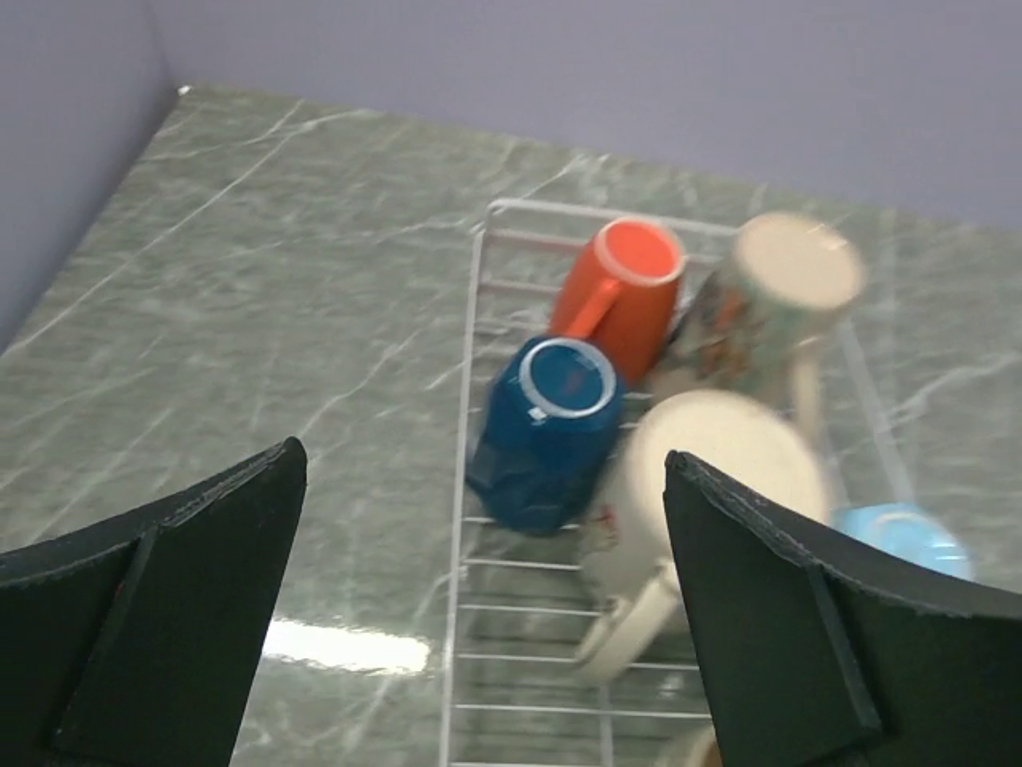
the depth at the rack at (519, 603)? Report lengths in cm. 40.7
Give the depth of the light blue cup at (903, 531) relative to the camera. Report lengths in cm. 29.5
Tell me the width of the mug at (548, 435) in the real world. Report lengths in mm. 66
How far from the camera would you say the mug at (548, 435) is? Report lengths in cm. 30.3
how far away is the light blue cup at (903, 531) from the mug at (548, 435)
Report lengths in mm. 175
